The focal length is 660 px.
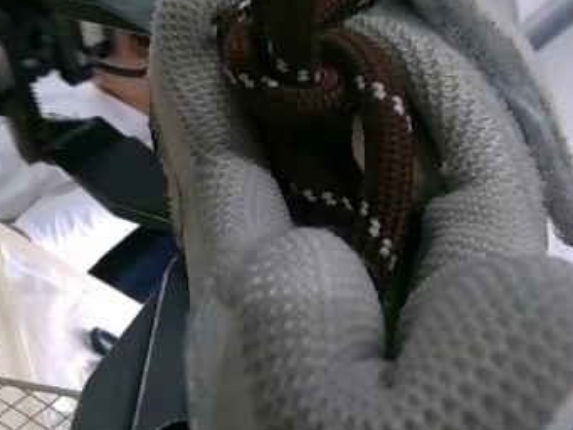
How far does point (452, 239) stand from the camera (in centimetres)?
6.2

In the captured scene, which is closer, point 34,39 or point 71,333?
point 34,39

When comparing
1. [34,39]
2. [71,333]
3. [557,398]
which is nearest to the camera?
[557,398]

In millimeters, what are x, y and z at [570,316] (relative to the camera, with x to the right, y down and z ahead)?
(27, 10, 62)

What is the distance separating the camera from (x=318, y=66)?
66 mm

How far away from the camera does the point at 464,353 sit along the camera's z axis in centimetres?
6.3

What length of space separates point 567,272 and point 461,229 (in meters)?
0.01

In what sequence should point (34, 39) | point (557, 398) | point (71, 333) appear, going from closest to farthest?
1. point (557, 398)
2. point (34, 39)
3. point (71, 333)

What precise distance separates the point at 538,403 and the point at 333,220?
2.6 centimetres

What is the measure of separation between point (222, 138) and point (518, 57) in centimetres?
3.2

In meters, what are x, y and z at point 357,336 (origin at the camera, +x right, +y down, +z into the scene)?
(0.007, 0.012, 0.063)

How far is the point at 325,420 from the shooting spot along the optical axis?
61mm

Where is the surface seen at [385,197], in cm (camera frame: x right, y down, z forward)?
(0.9, -0.2, 6.3)

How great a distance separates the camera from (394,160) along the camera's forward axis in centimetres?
6.3

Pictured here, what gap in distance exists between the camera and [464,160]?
6.4 cm

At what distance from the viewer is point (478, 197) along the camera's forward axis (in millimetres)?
63

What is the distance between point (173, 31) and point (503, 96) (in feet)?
0.12

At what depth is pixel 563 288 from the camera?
0.207 ft

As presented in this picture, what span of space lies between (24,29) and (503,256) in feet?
0.58

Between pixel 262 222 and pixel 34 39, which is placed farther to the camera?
pixel 34 39

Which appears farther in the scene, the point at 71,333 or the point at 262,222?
the point at 71,333

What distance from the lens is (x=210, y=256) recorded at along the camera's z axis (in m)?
0.06

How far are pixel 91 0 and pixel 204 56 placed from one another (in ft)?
0.37
